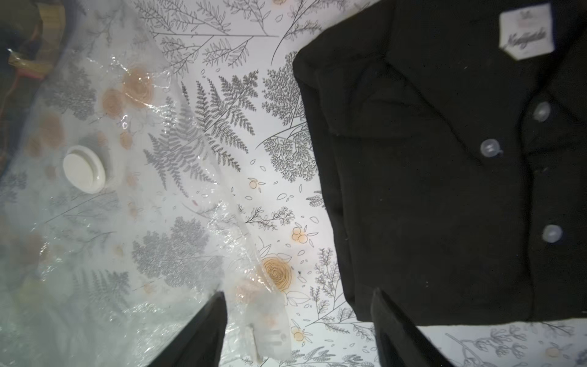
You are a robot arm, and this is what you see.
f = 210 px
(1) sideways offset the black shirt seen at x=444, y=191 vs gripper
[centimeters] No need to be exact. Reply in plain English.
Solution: Laterally, the black shirt seen at x=444, y=191 lies away from the gripper tips by 11 cm right.
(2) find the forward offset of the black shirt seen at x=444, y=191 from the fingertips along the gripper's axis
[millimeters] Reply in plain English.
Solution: Counting only the direction the gripper points, the black shirt seen at x=444, y=191 is ahead of the jaw tips by 79 mm.
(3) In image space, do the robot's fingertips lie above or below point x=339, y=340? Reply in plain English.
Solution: The robot's fingertips appear above point x=339, y=340 in the image.
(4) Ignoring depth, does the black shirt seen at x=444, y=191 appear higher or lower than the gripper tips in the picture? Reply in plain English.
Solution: The black shirt seen at x=444, y=191 is higher in the picture.
